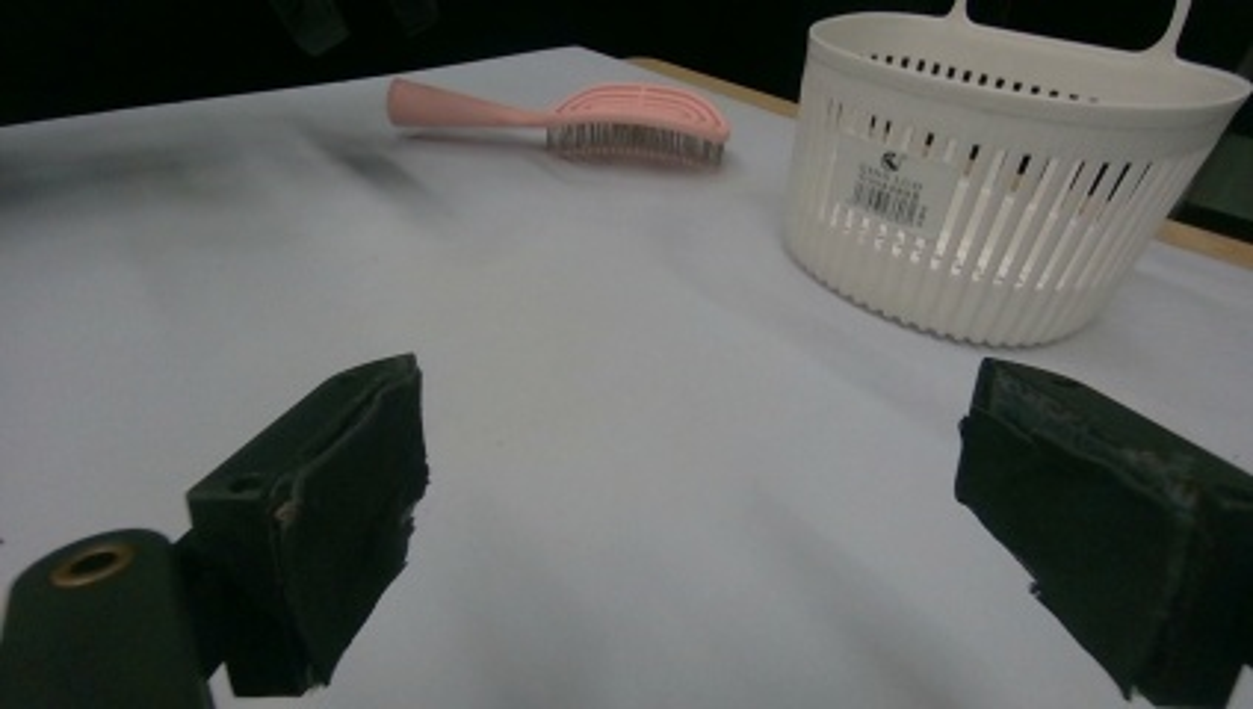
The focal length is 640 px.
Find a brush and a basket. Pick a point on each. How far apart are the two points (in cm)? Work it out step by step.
Brush: at (592, 116), depth ≈ 40.7 cm
Basket: at (1021, 178), depth ≈ 22.2 cm
Difference in the image plane ≈ 18.2 cm
Depth difference = 40.7 - 22.2 = 18.5 cm
Straight-line distance = √(difference in the image plane² + depth difference²) = √(18.2² + 18.5²) = 26.0 cm
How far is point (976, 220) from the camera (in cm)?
23.6
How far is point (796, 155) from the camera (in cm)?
29.6
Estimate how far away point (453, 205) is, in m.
0.363
